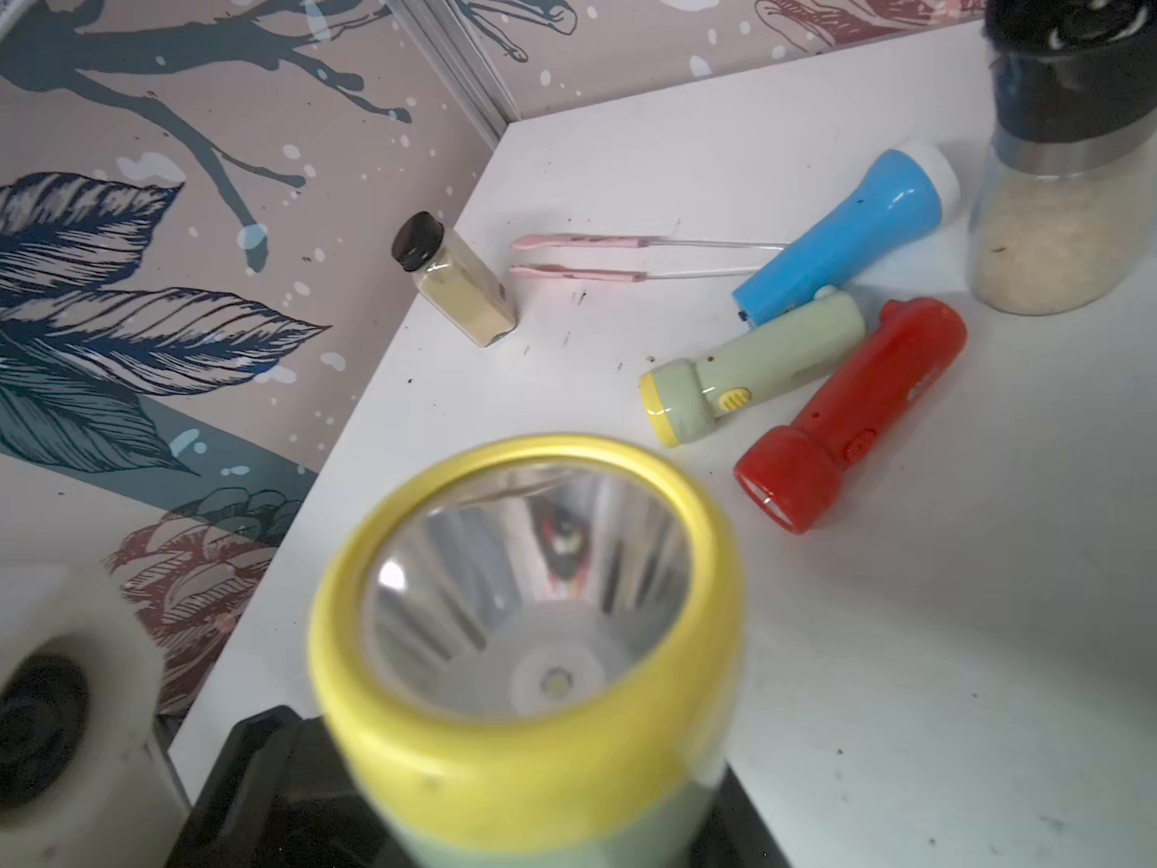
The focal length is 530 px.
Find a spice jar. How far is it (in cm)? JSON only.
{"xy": [457, 284], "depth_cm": 41.1}
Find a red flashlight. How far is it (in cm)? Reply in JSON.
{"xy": [790, 472], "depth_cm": 24.5}
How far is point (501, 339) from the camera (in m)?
0.465
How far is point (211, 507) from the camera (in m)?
0.527
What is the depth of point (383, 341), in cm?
62.5
